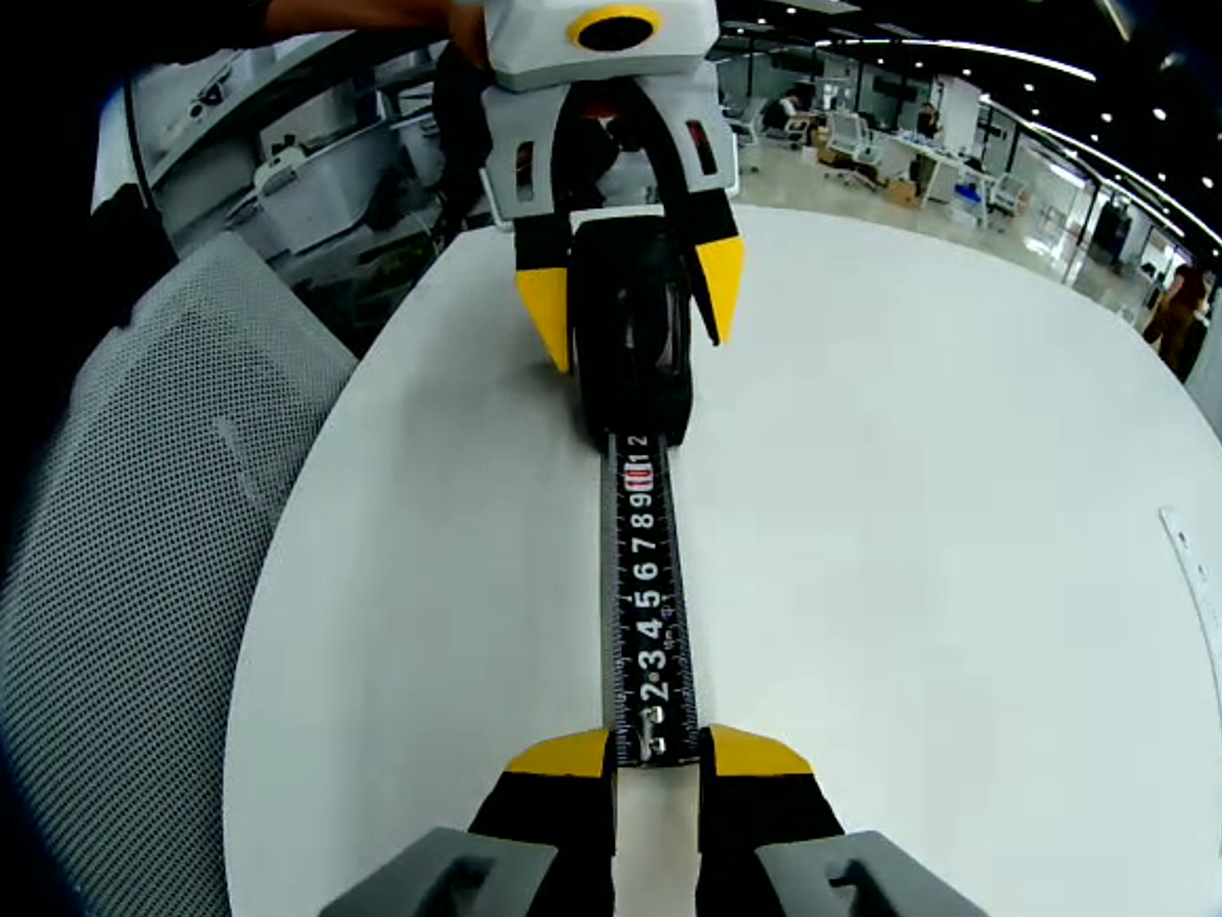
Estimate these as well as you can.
- the tape measure located at x=652, y=690 width, estimated (inches): 0.9
